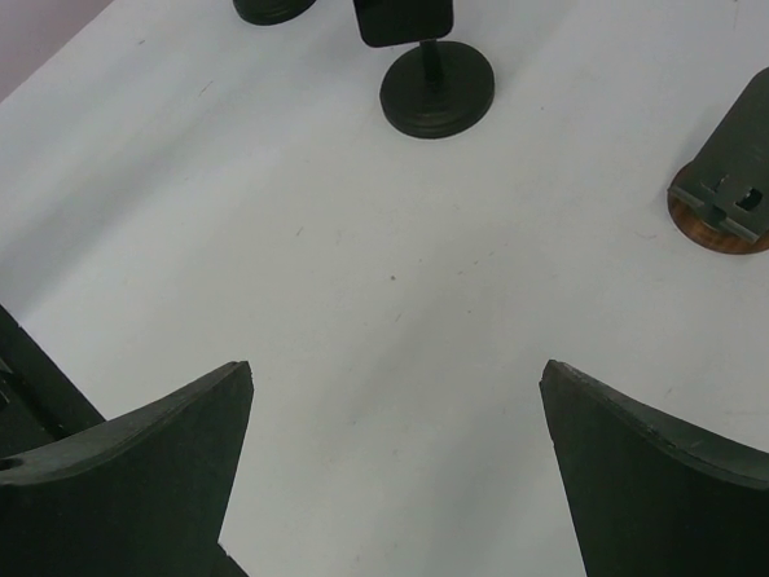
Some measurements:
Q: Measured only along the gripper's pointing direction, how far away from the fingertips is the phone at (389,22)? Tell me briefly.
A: Along the tool axis, the phone at (389,22) sits beyond the tool tip by 32.2 cm.
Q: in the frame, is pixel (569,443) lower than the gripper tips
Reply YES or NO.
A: YES.
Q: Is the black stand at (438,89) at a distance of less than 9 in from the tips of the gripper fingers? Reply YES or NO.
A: NO
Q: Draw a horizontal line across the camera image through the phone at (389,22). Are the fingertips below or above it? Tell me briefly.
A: In the camera image, the fingertips are below the phone at (389,22).
